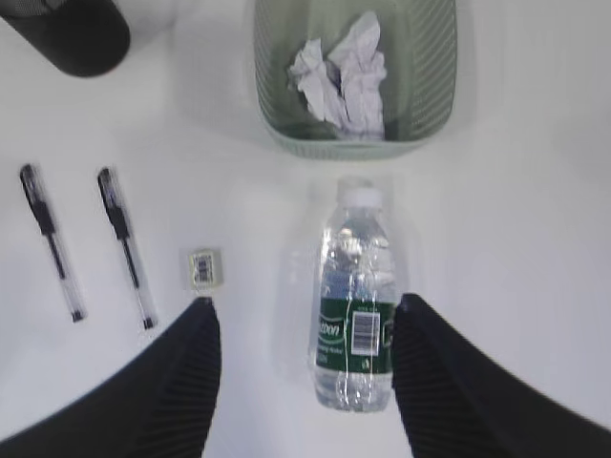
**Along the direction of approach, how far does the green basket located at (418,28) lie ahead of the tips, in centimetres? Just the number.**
36.2

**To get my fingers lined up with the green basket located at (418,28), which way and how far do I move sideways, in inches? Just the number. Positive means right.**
4.5

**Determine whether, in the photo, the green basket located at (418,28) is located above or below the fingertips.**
above

